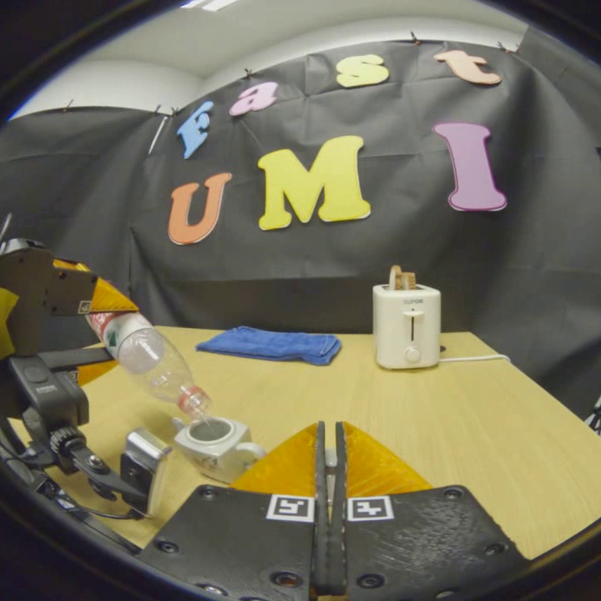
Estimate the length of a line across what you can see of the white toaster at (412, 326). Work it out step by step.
Actual span ≈ 12.7 cm
Endpoints: (373, 326), (440, 326)
Span in pixels = 440 - 373 = 67 px
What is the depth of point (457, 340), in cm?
66.8
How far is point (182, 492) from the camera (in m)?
0.182
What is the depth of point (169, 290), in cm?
105.8
